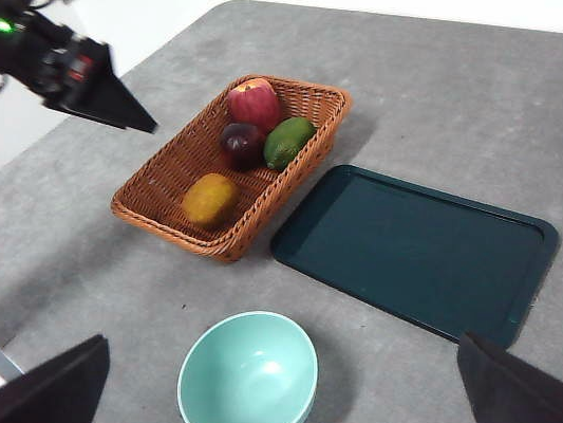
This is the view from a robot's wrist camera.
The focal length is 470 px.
Of the two, the dark green plate and the grey desk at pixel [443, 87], the one nearest the camera is the dark green plate.
At full length, the dark green plate measures close to 269 millimetres.
Between the bowl and the red apple, the one that lies farther from the camera is the red apple.
